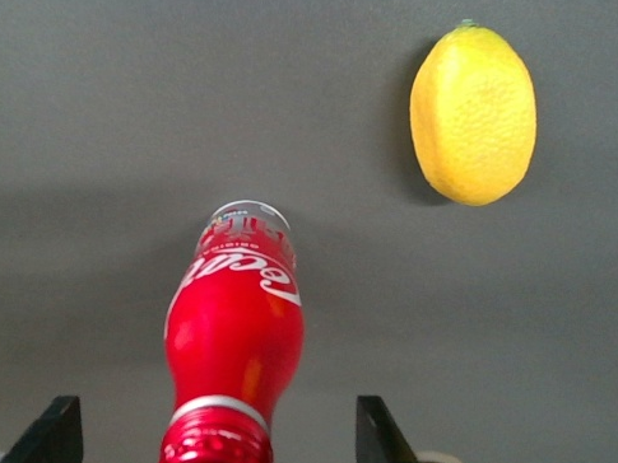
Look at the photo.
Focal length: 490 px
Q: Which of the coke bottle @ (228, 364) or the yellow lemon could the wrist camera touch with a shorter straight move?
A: the coke bottle
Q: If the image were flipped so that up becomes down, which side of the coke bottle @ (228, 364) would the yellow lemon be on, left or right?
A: right
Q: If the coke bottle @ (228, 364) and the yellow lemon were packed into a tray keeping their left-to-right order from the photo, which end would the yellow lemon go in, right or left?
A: right
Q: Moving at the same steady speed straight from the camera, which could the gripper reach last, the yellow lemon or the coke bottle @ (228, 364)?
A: the yellow lemon
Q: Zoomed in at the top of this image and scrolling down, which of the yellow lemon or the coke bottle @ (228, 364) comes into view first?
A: the yellow lemon
